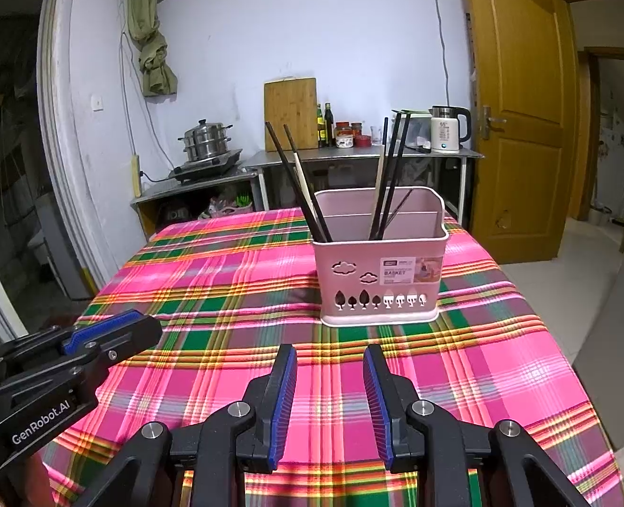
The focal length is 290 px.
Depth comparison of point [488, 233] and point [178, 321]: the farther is point [488, 233].
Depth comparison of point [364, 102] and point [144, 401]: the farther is point [364, 102].
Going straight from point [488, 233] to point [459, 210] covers thirty-three centimetres.
